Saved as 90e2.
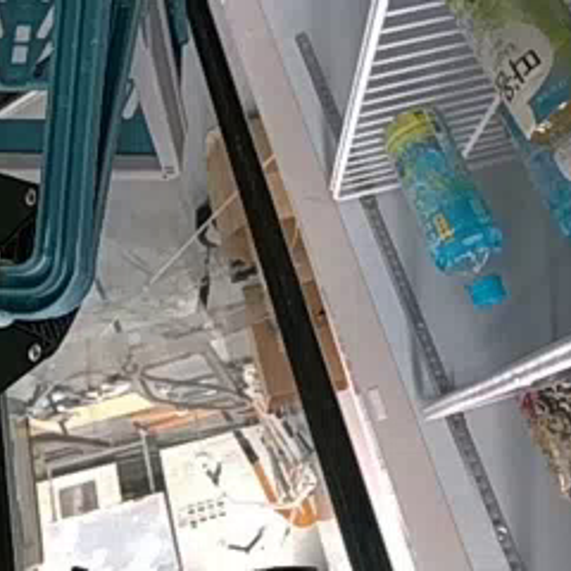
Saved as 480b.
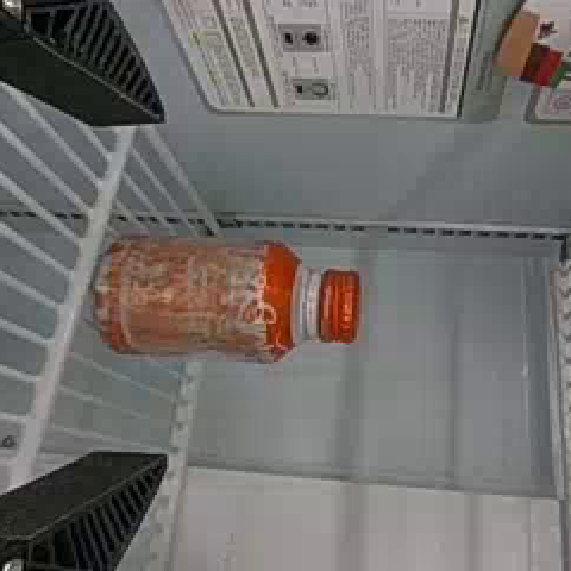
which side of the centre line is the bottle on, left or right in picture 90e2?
right
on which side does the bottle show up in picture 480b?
left
